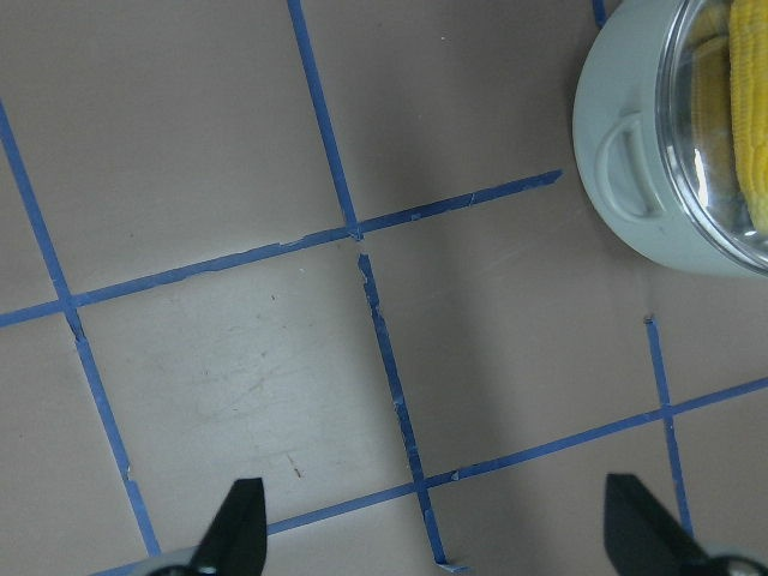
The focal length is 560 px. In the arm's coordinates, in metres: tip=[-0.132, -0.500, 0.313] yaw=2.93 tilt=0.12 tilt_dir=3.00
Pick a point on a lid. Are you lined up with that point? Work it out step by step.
Lid: at (705, 107)
Spot straight below the gripper: (362, 320)
Offset right in the image: about 0.275 m
Offset up in the image: about 0.167 m
Image right, in the arm's axes = (cos(yaw), sin(yaw)) = (cos(2.93), sin(2.93)) = (-0.978, 0.210)
Image up, in the arm's axes = (-sin(yaw), cos(yaw)) = (-0.210, -0.978)
Move = offset right * image right + offset up * image up = 0.275 * (-0.978, 0.210) + 0.167 * (-0.210, -0.978) = (-0.304, -0.106) m
New position = tip + move = (-0.132, -0.500) + (-0.304, -0.106) = (-0.436, -0.606) m
Length of the move = sqrt((-0.304)^2 + (-0.106)^2) = 0.322 m
Lined up (within 0.02 m)? 0.322 >= 0.02, so no
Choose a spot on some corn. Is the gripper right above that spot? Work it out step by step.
Corn: at (748, 114)
Spot straight below the gripper: (362, 320)
Offset right in the image: about 0.282 m
Offset up in the image: about 0.154 m
Image right, in the arm's axes = (cos(yaw), sin(yaw)) = (cos(2.93), sin(2.93)) = (-0.978, 0.210)
Image up, in the arm's axes = (-sin(yaw), cos(yaw)) = (-0.210, -0.978)
Move = offset right * image right + offset up * image up = 0.282 * (-0.978, 0.210) + 0.154 * (-0.210, -0.978) = (-0.308, -0.091) m
New position = tip + move = (-0.132, -0.500) + (-0.308, -0.091) = (-0.440, -0.591) m
Length of the move = sqrt((-0.308)^2 + (-0.091)^2) = 0.321 m
Lined up (within 0.02 m)? 0.321 >= 0.02, so no
